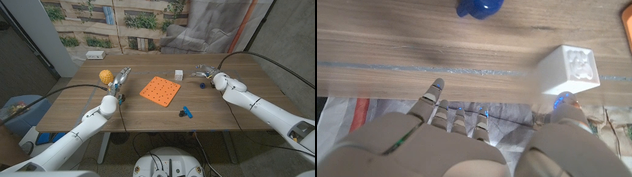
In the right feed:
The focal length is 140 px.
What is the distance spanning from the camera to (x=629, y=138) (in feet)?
1.810

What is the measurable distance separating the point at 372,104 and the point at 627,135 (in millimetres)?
997

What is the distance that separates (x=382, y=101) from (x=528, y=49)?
0.497m

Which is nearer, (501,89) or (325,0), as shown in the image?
(325,0)

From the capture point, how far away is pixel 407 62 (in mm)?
237

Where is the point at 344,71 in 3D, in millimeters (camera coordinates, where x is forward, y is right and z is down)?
(271, -259, -31)

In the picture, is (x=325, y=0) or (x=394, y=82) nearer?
(x=325, y=0)

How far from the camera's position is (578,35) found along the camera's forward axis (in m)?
0.177

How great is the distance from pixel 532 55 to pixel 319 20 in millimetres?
271

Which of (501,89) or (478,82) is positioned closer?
(478,82)

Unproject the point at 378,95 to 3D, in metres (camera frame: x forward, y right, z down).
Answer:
(0.427, -0.306, 0.022)

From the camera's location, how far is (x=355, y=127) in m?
0.442

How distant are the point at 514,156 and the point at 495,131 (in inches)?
4.07

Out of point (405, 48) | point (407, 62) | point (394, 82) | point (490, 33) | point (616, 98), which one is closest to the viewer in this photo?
point (490, 33)

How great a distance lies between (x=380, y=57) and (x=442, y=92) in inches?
7.50

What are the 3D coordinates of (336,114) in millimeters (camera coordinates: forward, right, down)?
(439, -459, 81)

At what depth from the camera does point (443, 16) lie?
0.150m

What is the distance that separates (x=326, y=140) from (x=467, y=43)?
1.796 ft

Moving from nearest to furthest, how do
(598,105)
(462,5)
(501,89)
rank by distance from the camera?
(462,5) → (501,89) → (598,105)

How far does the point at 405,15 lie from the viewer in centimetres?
14.8

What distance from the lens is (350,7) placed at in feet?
0.460

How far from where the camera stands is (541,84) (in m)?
0.226

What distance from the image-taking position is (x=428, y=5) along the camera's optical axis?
139 mm
